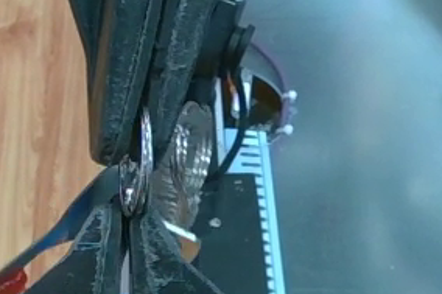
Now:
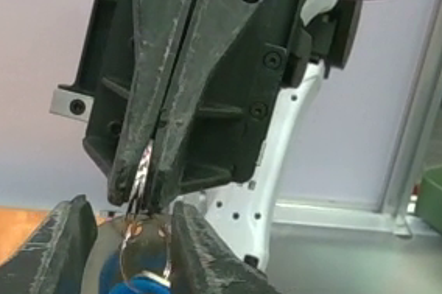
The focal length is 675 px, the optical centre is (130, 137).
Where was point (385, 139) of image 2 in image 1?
out of view
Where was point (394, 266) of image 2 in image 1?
out of view
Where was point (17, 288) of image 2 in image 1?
on the gripper
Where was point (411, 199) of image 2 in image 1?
out of view
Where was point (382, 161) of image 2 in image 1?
out of view
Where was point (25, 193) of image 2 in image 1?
out of view
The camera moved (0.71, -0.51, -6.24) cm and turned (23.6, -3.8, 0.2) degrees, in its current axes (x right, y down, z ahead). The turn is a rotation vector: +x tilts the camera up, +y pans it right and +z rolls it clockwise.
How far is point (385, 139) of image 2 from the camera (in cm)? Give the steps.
Match in image 1: out of view, so can't triangulate
Estimated depth ~ 85.7 cm
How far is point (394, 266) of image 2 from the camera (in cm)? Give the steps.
Match in image 1: out of view, so can't triangulate
Estimated depth ~ 81.0 cm
